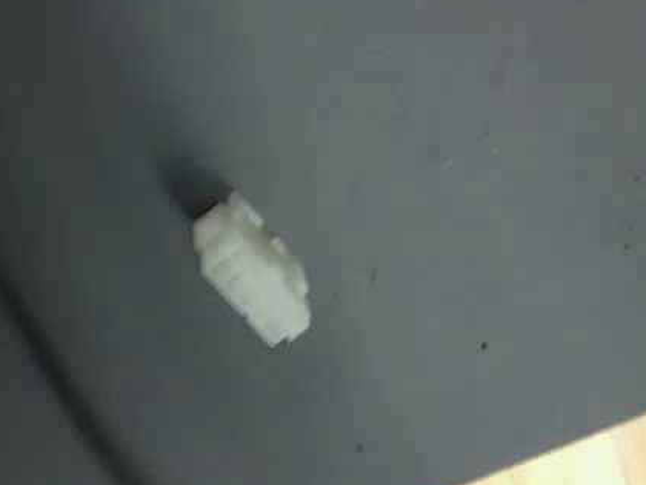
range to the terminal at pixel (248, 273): 183 millimeters.
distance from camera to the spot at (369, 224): 209 millimeters.
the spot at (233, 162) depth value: 198 millimeters.
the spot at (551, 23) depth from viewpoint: 199 millimeters.
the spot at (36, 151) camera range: 190 millimeters.
